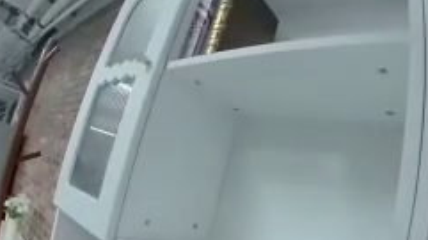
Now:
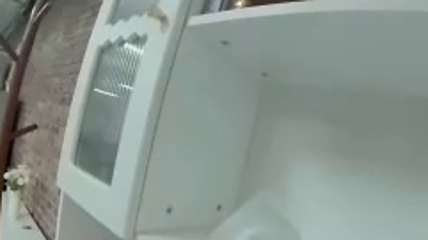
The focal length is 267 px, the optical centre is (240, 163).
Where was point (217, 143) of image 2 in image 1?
[192, 167]
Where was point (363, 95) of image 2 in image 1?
[318, 123]
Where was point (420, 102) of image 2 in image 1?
[366, 126]
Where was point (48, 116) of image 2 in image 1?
[50, 150]
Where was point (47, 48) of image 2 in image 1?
[53, 87]
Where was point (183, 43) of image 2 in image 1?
[163, 82]
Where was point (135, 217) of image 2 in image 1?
[116, 225]
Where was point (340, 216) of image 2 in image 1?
[300, 230]
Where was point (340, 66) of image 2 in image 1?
[290, 98]
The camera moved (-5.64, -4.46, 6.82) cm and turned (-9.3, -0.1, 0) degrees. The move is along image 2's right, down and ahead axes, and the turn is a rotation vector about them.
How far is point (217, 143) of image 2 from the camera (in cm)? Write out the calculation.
In image 1: (192, 167)
Lens distortion: small
Without the rotation = (192, 167) rotated by (9.3, 0.1, 0) degrees = (192, 123)
Shift in x = 192 - 217 = -25 px
Pixels from centre = 192 - 240 = -48 px
Depth = (focal length * move right - pixels from centre * move ahead) / shift = (267 * (-5.64) - (-48) * 6.82) / (-25) = (-1505.88 - (-327.36)) / (-25) = -1178.52 / (-25) = 47.1 cm
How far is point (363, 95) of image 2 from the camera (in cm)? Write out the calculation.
In image 1: (318, 123)
Lens distortion: too large to triangulate
Depth ~ 43.4 cm
